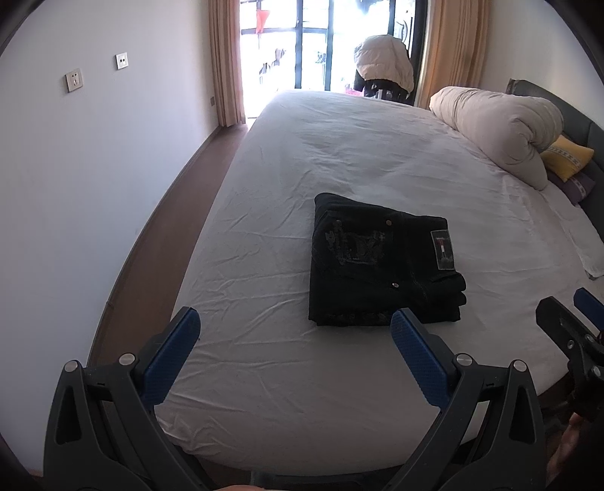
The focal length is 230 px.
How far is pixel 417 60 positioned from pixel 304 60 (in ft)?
4.97

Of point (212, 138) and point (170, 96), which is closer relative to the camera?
point (170, 96)

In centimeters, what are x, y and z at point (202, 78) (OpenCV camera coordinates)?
(-100.3, -172.5, 180.6)

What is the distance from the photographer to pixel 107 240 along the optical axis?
1013 mm

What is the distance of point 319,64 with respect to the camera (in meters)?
2.50

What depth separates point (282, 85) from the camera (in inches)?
107.38

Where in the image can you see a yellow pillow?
(566, 154)

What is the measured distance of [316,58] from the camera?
2430 mm

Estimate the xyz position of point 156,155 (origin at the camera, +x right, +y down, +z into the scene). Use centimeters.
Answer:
(-107.4, -67.6, 141.9)

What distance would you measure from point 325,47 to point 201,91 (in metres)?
1.79

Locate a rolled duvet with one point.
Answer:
(502, 124)

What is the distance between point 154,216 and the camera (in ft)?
5.05

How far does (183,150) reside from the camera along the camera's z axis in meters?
1.82

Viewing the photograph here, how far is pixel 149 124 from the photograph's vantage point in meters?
1.23

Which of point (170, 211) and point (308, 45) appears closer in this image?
point (170, 211)

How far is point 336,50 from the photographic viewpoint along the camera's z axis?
7.611ft

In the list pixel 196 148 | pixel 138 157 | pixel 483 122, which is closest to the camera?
pixel 483 122

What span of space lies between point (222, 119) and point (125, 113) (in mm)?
1837

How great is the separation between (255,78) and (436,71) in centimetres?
239.5
